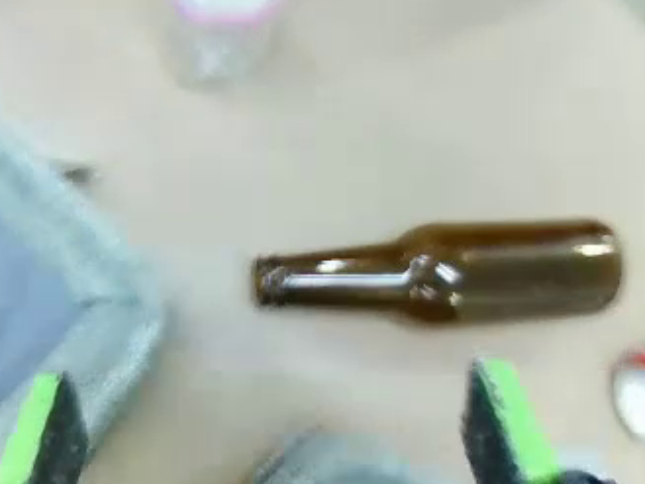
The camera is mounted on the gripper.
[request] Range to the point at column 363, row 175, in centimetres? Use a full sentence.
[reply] In this image, the depth of the point at column 363, row 175 is roughly 38.3 centimetres.
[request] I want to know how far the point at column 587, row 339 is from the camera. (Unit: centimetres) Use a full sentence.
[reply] The estimated depth of the point at column 587, row 339 from the camera is 40.0 centimetres.
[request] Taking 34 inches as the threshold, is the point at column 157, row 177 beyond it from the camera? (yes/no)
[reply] No
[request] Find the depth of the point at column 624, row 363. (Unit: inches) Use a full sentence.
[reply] The distance from the camera to the point at column 624, row 363 is 15.9 inches.
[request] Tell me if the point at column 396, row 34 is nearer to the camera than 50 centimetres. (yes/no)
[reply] Yes
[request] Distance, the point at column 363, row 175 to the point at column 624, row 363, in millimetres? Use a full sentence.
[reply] A string stretched from the point at column 363, row 175 to the point at column 624, row 363 would measure 198 millimetres.
